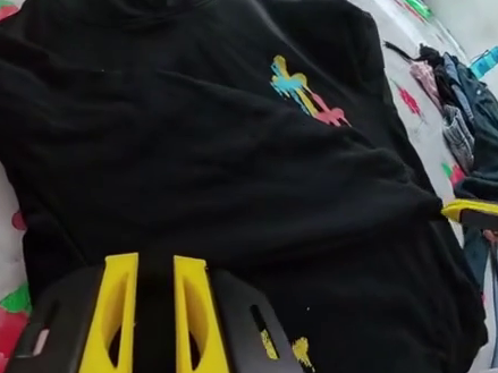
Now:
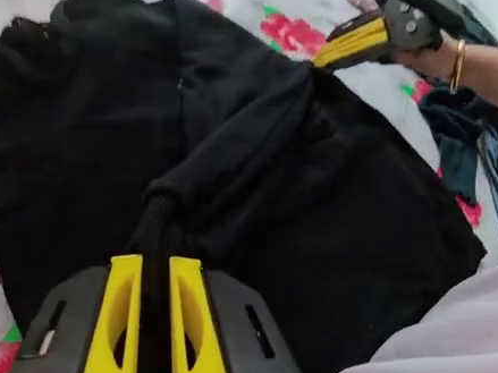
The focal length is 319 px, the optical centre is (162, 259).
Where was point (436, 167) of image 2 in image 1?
[461, 247]
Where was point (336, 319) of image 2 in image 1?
[375, 369]
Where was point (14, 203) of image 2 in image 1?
[68, 130]
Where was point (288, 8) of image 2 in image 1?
hidden
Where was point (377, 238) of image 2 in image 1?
[416, 298]
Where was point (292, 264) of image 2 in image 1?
[350, 302]
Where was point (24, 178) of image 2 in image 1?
[87, 107]
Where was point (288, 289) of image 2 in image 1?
[343, 328]
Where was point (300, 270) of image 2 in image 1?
[356, 310]
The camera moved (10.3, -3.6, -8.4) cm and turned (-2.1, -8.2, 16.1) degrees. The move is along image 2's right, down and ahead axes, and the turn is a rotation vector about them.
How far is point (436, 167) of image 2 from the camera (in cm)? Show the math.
Match in image 1: (461, 247)
Lens distortion: too large to triangulate
Depth ~ 47.5 cm
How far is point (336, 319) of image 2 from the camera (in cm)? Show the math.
Match in image 1: (375, 369)
Lens distortion: too large to triangulate
Depth ~ 36.1 cm
